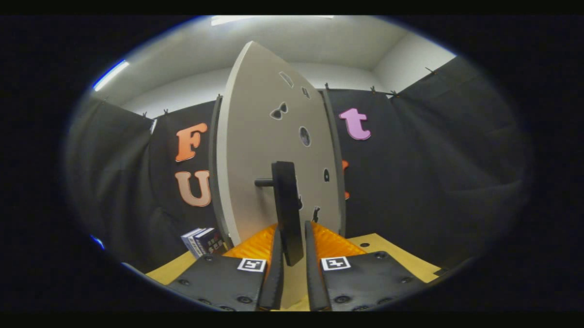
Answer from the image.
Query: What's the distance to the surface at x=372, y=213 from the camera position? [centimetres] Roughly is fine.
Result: 88
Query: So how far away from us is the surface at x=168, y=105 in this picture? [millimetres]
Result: 1301
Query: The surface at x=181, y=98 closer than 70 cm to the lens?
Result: no
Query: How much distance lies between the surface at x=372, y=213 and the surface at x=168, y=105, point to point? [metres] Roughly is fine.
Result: 2.32
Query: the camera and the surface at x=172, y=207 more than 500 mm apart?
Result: yes
